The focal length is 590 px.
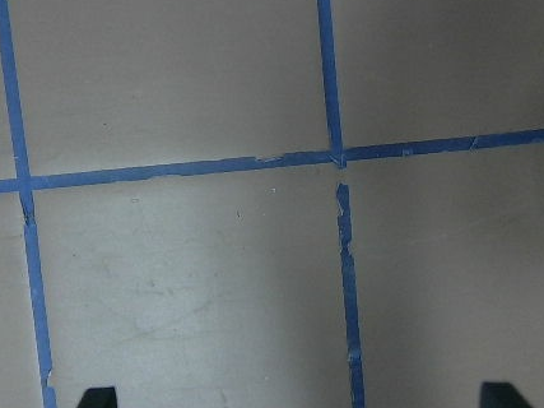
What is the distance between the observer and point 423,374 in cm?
47.4

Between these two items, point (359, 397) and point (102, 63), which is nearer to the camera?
point (102, 63)

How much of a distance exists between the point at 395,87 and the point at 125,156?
0.695 ft

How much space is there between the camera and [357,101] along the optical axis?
449mm

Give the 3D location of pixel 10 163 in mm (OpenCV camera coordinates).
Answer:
(-199, -31, 442)

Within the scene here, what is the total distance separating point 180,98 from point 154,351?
0.646 ft

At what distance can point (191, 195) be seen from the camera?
45.1 cm

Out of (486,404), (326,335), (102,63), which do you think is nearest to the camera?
(486,404)

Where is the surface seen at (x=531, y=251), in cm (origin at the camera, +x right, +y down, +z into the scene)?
(20.1, 3.7, 46.8)

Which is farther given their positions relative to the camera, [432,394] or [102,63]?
[432,394]

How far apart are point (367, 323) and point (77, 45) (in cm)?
30.8

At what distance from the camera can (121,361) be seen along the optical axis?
462mm

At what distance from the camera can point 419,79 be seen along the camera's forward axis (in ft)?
1.476

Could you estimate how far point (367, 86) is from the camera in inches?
17.66

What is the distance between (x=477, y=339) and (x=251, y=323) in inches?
6.98

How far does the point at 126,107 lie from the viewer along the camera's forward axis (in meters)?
0.442

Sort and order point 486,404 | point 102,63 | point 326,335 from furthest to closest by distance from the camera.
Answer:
point 326,335, point 102,63, point 486,404

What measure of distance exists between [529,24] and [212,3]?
0.239 m

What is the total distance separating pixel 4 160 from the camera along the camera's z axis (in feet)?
1.448

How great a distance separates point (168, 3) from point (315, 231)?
0.672 feet

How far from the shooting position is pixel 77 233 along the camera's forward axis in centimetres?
45.0

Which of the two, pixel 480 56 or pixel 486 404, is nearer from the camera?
pixel 486 404

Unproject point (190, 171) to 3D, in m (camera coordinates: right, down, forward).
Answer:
(-0.062, -0.025, 0.449)
